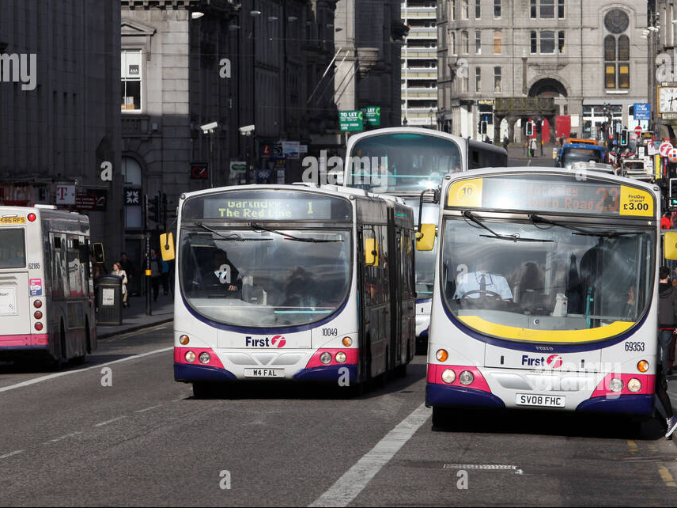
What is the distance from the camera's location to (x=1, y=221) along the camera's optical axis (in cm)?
2759

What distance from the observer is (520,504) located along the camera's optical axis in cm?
1292

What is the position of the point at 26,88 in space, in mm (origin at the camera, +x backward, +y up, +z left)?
(-50173, 4868, 9168)

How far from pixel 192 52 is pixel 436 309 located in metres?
53.4

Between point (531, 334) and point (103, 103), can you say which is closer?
point (531, 334)

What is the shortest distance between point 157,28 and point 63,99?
16.5 meters

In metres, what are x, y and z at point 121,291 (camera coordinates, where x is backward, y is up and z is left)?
(-45.16, -0.99, 5.72)

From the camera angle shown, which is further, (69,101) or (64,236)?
(69,101)

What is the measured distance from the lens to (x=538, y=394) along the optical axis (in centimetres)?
1834

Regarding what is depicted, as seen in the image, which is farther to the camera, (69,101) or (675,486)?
(69,101)

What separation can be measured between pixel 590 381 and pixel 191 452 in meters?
4.73

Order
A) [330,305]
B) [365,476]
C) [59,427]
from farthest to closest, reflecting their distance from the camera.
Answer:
[330,305]
[59,427]
[365,476]

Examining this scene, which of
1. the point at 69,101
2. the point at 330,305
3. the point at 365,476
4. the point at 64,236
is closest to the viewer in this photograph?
the point at 365,476

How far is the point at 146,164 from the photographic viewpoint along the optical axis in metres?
70.0

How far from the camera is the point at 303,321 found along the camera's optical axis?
21.7 metres

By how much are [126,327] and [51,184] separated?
7.94m

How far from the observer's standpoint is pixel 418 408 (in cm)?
2152

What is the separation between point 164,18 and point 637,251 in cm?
5432

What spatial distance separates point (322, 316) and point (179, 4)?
167ft

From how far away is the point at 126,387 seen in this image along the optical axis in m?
24.8

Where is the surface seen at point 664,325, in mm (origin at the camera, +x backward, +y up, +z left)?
(-24143, -1009, -4603)

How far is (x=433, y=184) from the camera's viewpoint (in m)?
34.7

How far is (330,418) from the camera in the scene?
1963 centimetres
